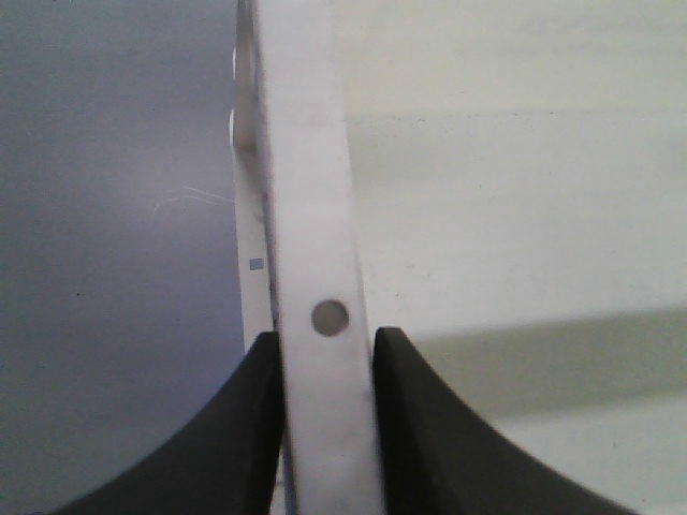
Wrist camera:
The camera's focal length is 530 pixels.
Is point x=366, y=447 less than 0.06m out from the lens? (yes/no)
No
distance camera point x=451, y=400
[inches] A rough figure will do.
~3in
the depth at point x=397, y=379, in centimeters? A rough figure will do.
~9cm
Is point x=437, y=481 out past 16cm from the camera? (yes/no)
No
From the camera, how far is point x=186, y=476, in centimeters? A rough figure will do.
~7cm
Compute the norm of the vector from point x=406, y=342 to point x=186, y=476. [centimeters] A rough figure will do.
~6cm
